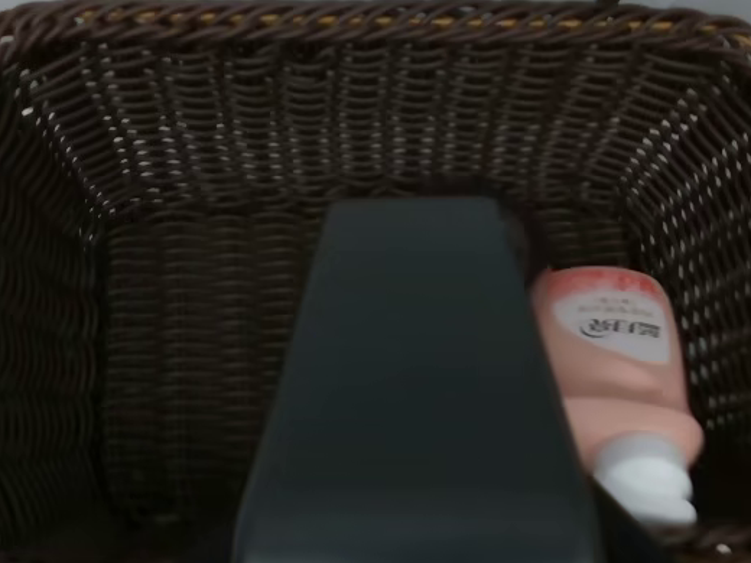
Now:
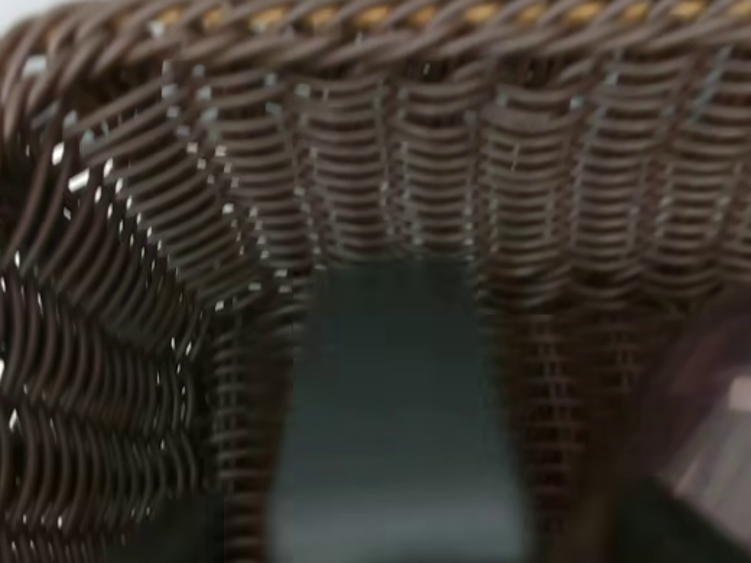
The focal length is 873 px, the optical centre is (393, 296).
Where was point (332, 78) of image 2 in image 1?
[184, 52]
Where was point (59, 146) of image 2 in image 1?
[18, 88]
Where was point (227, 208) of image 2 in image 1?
[117, 138]
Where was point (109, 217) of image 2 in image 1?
[43, 136]
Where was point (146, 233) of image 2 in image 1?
[66, 150]
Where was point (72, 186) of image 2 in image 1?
[24, 114]
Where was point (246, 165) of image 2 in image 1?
[131, 108]
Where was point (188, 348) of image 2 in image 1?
[90, 237]
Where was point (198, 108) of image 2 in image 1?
[102, 70]
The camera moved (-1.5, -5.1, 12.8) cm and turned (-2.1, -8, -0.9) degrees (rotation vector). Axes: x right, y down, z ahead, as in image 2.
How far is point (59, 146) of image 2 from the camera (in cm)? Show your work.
Match in image 1: (18, 88)
Lens distortion: small
With the camera's turn undone = (18, 88) rotated by (2.1, 8, 0.9) degrees = (156, 60)
Parallax in x = 156 - 59 = 97 px
Pixels from centre = 156 - 393 = -237 px
Depth = (focal length * move right - pixels from centre * move ahead) / parallax = (873 * (-1.5) - (-237) * 12.8) / 97 = (-1309.5 - (-3033.6)) / 97 = 1724.1 / 97 = 17.8 cm
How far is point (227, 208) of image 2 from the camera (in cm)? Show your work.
Match in image 1: (117, 138)
Lens distortion: small
With the camera's turn undone = (117, 138) rotated by (2.1, 8, 0.9) degrees = (247, 107)
Parallax in y = 107 - 208 = -101 px
Pixels from centre = 107 - 296 = -189 px
Depth = (focal length * move down - pixels from centre * move ahead) / parallax = (873 * (-5.1) - (-189) * 12.8) / (-101) = (-4452.3 - (-2419.2)) / (-101) = -2033.1 / (-101) = 20.1 cm
